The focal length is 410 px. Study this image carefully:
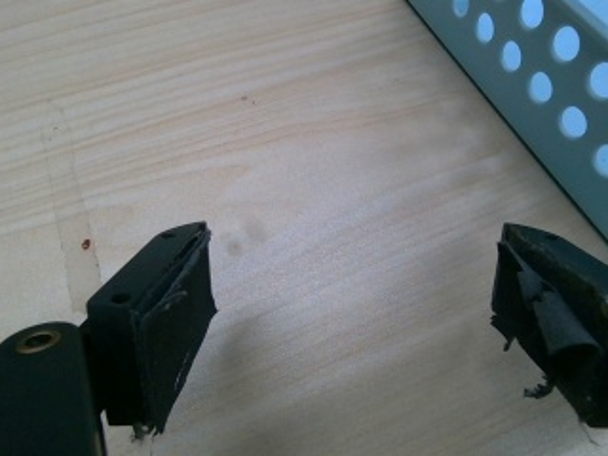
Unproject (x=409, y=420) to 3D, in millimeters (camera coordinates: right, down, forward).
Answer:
(28, 50, 106)

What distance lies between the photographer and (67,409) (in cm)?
5.2

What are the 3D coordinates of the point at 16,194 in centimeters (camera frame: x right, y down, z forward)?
(-9.8, -1.1, 14.4)

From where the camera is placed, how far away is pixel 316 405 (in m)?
0.109

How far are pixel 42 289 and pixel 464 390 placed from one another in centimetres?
12.6

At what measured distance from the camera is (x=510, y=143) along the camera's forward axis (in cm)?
14.6

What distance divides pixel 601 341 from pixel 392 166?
0.090m

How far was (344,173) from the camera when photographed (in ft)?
0.468

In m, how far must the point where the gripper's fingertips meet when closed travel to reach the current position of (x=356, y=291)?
0.015

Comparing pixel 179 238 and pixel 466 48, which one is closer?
pixel 179 238

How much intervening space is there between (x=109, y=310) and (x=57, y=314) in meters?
0.073

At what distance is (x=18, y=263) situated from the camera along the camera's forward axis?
0.132 metres

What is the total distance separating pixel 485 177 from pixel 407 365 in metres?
0.070

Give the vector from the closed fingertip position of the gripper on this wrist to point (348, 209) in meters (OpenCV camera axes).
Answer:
(0.001, -0.013, 0.023)

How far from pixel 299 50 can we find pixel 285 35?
0.011m

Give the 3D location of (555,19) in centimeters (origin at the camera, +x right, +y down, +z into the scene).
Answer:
(6.9, -5.7, 10.9)

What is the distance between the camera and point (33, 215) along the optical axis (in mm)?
140

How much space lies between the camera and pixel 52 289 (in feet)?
0.418

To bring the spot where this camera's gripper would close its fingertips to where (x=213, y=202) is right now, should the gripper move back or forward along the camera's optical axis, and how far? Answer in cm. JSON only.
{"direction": "forward", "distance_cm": 2.7}

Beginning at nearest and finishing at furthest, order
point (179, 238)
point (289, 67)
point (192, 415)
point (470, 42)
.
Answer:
point (179, 238), point (192, 415), point (470, 42), point (289, 67)

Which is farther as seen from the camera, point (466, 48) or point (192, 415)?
point (466, 48)

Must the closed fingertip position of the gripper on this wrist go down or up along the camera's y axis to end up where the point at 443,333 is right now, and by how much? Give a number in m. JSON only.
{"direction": "down", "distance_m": 0.023}

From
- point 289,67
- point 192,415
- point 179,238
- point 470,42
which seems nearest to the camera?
point 179,238

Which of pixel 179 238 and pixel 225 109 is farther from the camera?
pixel 225 109

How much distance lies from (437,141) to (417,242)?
0.042 meters

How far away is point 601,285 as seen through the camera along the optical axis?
67mm

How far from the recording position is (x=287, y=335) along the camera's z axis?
0.118 m
